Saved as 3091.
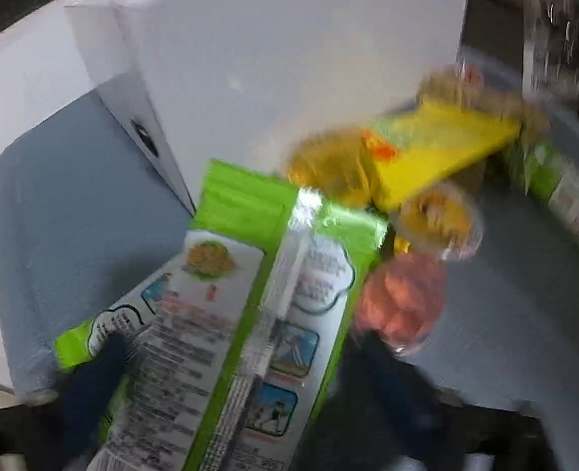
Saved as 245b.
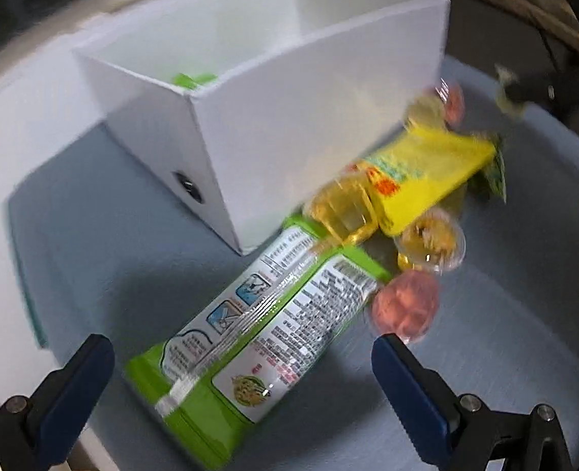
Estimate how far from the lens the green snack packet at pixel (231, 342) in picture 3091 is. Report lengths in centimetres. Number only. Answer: 9.7
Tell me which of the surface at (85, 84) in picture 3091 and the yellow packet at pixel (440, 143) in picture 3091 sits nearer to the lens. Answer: yellow packet at pixel (440, 143) in picture 3091
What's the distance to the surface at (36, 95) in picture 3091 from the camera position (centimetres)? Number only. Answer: 24.5
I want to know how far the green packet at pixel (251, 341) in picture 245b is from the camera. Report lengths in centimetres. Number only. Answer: 15.2
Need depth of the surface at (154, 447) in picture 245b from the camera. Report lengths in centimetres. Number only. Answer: 13.3
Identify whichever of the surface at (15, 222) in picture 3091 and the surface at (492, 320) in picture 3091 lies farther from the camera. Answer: surface at (15, 222) in picture 3091
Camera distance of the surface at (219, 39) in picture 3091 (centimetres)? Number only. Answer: 9.8
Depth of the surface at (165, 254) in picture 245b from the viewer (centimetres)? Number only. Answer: 20.4
